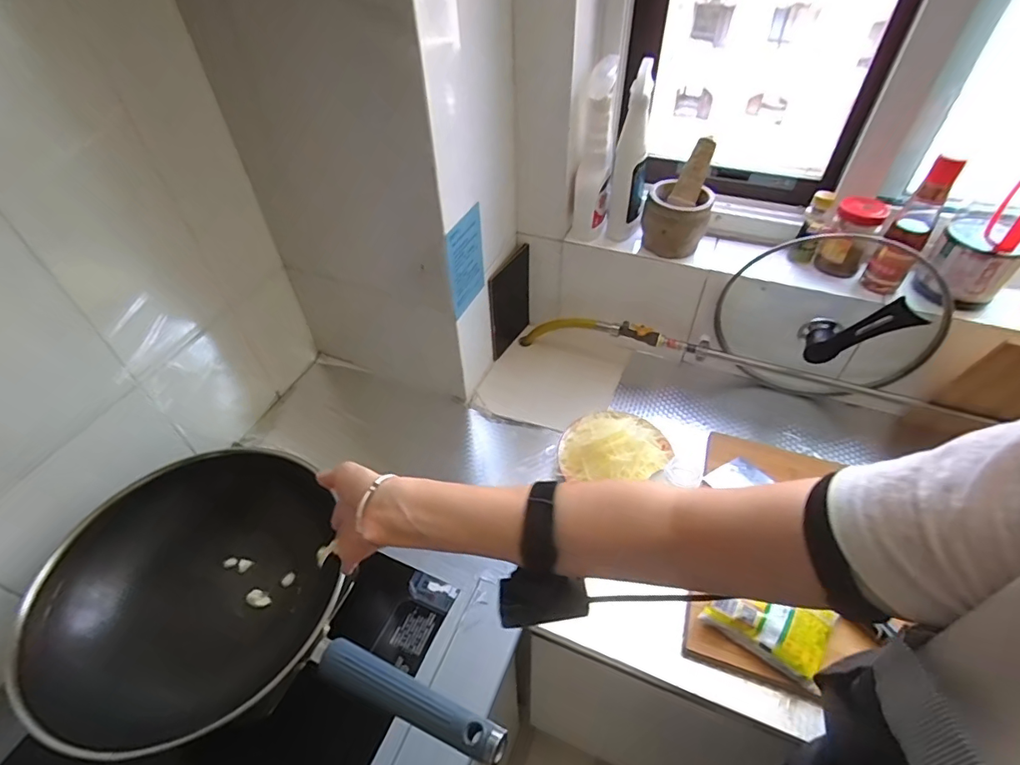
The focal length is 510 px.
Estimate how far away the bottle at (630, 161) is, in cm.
79.5
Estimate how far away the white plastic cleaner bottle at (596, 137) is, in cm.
80.1
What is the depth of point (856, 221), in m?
0.752
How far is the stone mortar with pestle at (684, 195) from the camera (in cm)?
81.2
